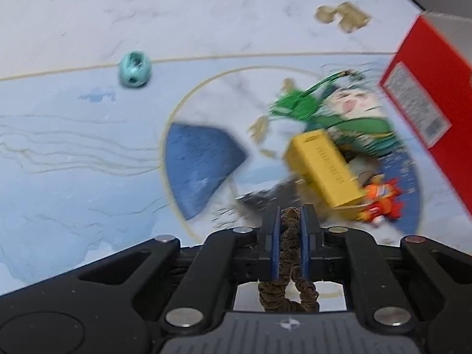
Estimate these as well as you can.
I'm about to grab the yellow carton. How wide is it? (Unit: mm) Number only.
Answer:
36
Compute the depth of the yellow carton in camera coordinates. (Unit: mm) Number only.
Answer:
283
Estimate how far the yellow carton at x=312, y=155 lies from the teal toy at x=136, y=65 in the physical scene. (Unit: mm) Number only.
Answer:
181
